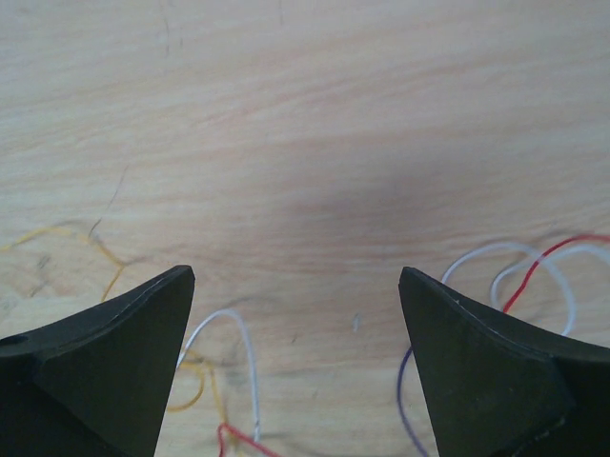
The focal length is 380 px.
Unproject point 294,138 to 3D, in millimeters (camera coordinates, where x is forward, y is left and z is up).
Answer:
(262, 8, 65)

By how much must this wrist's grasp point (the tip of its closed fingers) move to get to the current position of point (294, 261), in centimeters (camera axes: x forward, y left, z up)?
(8.1, 0.2, -0.1)

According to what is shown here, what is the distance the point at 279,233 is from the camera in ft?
0.781

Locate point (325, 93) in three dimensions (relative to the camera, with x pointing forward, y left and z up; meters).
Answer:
(0.271, -0.013, 0.100)

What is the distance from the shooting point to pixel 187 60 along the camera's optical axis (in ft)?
1.011

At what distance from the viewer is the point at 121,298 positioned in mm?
103

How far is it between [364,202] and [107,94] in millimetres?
237

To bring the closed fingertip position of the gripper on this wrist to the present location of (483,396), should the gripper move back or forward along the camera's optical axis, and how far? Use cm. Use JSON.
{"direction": "back", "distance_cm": 6.5}

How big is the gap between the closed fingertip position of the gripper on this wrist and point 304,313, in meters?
0.075

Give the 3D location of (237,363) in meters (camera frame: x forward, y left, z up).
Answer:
(0.213, 0.040, -0.076)

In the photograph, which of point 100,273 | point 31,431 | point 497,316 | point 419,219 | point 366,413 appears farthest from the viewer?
point 100,273

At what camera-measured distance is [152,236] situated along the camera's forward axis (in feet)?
0.831

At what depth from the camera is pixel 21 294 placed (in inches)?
10.02

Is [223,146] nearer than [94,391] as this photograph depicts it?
No

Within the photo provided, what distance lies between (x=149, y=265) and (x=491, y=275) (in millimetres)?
210

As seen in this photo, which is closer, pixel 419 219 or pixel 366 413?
pixel 366 413

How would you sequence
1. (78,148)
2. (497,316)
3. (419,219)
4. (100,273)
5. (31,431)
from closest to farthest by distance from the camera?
(31,431) → (497,316) → (419,219) → (100,273) → (78,148)

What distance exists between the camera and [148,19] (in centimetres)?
33.6

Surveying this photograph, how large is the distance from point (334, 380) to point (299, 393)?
20mm

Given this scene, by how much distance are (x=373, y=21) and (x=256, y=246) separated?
0.198m

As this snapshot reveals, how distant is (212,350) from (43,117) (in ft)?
0.837

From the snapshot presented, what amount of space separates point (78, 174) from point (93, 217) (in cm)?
4.3

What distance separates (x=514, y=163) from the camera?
0.228 metres

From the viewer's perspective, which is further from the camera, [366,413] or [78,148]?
[78,148]

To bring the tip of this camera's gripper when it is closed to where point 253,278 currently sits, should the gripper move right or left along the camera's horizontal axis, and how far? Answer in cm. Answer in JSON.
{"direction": "left", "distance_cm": 2.8}

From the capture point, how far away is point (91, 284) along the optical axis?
0.814ft

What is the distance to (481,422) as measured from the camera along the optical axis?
0.276 feet
